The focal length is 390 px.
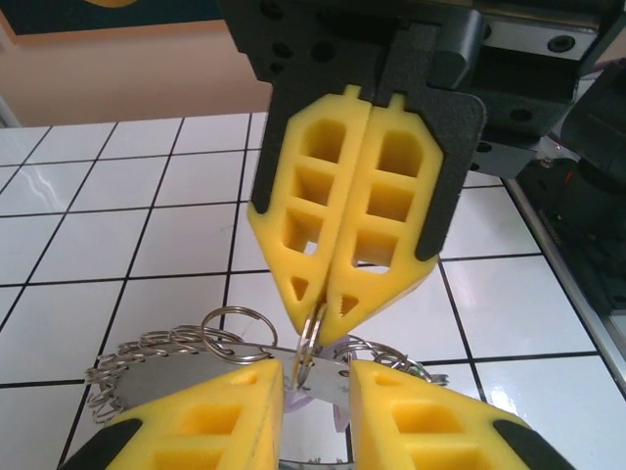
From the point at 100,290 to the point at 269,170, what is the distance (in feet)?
1.08

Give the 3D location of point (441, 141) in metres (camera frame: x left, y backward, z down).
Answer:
(-0.031, -0.092, -0.023)

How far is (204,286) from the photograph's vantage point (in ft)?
1.18

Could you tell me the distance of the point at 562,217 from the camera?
36.8 cm

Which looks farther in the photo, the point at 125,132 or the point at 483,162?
the point at 125,132

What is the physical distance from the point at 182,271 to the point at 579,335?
13.75 inches

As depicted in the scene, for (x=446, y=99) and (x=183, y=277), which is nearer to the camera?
(x=446, y=99)

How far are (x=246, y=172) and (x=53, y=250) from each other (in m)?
0.23

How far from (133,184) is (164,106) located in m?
0.21

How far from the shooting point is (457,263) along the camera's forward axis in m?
0.36

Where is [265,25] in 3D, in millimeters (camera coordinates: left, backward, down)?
(13, -108, -59)

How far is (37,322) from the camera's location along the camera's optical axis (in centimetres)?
34.3

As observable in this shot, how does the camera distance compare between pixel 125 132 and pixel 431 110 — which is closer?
pixel 431 110

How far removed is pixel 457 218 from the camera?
1.317 feet

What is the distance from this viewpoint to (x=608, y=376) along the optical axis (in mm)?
285

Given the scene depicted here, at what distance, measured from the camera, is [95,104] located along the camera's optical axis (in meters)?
0.61

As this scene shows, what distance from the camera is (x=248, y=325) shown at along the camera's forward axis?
0.33 meters

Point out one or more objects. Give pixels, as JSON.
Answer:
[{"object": "held ring", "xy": [310, 344]}, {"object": "band", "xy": [186, 381]}]
